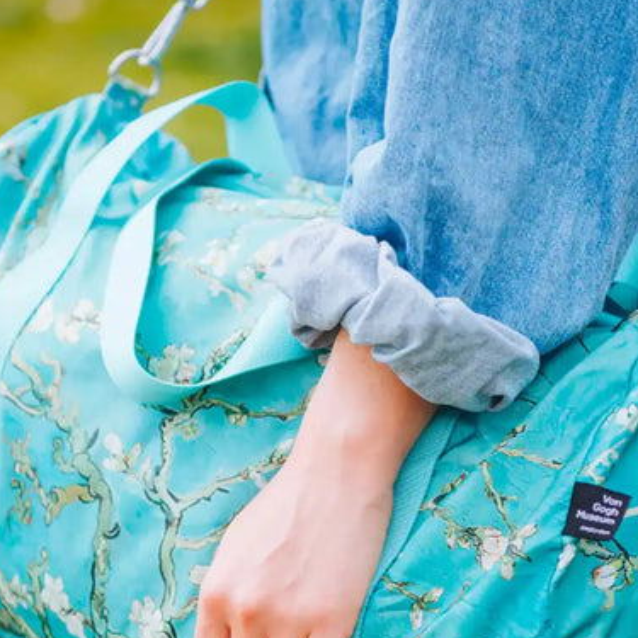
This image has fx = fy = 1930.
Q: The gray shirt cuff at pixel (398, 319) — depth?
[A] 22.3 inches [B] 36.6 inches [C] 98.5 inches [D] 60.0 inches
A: B
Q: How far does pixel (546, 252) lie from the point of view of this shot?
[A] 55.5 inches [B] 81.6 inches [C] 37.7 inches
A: C
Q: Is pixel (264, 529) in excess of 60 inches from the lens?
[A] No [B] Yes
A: A
